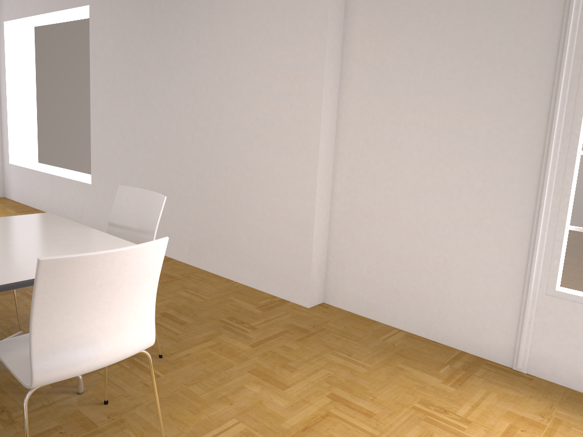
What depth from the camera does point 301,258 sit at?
149 inches

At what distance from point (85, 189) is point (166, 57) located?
209cm

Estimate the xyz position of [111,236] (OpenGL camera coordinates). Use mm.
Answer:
(-943, -153, -2649)

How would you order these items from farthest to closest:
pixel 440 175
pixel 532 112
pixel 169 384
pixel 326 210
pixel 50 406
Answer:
1. pixel 326 210
2. pixel 440 175
3. pixel 532 112
4. pixel 169 384
5. pixel 50 406

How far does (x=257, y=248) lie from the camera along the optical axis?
4.07m

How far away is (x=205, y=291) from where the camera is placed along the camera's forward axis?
4.01 metres

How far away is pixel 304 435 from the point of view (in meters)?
2.25

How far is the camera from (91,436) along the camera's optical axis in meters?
2.16

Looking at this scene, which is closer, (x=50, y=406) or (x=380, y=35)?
(x=50, y=406)

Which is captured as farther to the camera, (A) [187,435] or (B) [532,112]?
(B) [532,112]

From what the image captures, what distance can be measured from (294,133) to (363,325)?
1458mm

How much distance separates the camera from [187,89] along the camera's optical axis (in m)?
4.46

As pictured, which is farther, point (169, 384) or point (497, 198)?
point (497, 198)

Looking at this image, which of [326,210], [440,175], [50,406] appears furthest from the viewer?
[326,210]

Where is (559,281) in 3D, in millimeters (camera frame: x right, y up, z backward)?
(1511, -417, -2840)

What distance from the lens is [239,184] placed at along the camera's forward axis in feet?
13.6

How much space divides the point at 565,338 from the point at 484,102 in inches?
55.7

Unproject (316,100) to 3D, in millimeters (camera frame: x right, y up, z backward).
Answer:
(174, 755, -3545)

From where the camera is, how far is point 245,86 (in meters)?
3.99

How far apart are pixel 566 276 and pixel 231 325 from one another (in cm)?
206

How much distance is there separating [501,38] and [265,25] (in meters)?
1.72

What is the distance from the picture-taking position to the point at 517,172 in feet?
9.46

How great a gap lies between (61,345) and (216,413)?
947 mm
